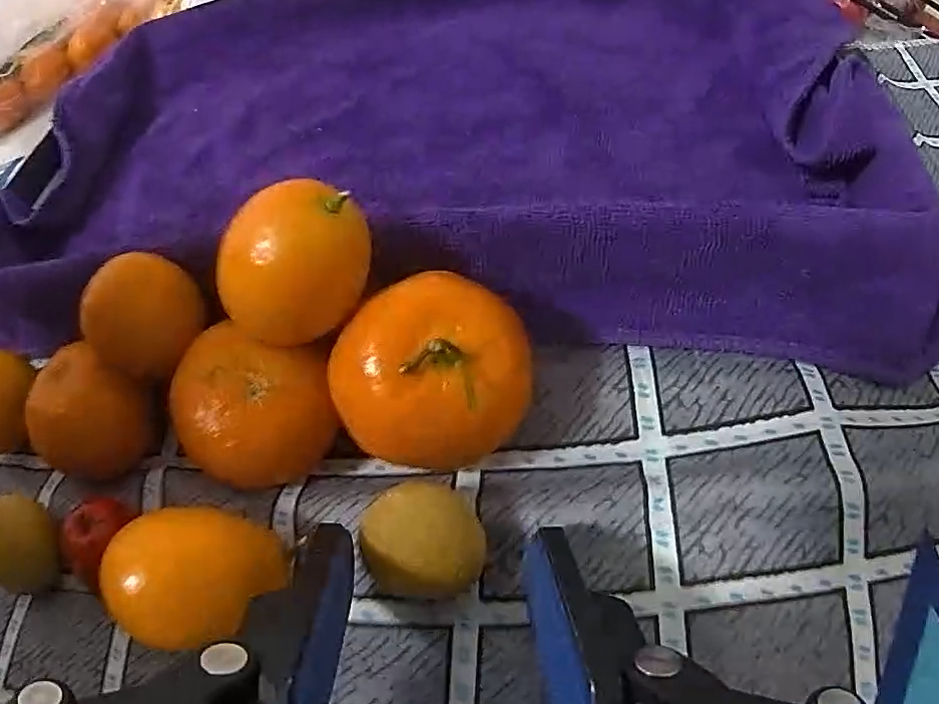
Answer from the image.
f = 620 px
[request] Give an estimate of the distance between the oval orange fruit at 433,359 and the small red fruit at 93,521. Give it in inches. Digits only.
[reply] 3.6
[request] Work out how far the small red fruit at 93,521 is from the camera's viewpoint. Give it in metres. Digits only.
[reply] 0.132
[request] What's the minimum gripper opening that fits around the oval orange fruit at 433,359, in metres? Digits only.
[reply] 0.041
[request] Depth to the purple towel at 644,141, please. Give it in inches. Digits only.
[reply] 7.3
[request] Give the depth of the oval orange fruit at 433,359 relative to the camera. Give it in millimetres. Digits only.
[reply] 116
